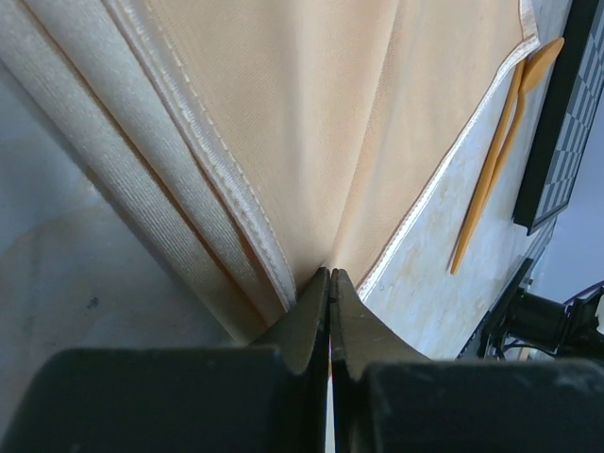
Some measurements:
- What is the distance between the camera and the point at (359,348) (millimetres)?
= 78
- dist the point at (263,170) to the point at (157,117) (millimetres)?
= 36
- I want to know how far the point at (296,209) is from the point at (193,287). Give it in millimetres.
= 42
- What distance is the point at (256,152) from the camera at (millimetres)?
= 111
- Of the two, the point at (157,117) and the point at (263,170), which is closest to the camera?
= point at (157,117)
